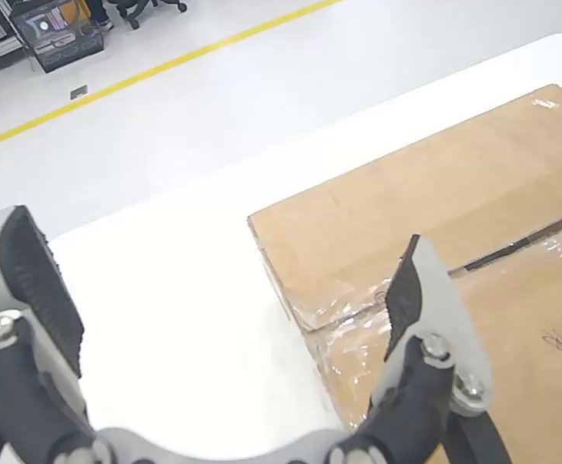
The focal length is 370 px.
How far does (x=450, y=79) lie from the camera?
0.625m

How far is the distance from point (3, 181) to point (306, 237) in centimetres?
204.1

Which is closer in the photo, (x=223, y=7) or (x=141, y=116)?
(x=141, y=116)

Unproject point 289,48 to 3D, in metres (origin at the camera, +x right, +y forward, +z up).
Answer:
(0.047, 1.951, 0.982)

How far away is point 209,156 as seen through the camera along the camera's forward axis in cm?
154.5

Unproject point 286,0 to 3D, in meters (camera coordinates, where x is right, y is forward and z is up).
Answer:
(0.044, 2.303, 1.478)

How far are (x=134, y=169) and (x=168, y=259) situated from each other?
1.235 meters

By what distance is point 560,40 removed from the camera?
2.104ft

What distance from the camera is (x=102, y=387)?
1.313 ft

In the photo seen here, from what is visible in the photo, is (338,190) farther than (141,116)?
No

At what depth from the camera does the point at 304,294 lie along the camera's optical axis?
0.261 meters

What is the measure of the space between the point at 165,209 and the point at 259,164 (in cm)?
16.2

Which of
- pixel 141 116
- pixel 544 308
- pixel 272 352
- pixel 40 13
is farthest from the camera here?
pixel 40 13

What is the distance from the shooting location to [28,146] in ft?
6.068

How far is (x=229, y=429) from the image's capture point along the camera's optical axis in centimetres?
36.3

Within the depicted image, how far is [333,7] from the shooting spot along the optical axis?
7.005 feet

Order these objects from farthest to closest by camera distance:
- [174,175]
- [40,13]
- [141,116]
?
[40,13], [141,116], [174,175]

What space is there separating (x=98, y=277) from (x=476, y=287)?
451 millimetres

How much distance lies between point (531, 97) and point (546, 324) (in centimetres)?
21.6

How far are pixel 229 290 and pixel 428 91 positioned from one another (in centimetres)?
45.4

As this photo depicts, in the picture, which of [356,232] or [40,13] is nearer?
[356,232]

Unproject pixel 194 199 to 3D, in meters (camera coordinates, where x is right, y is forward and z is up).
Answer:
(-0.132, 0.553, 0.050)

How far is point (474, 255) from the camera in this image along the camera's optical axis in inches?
10.25
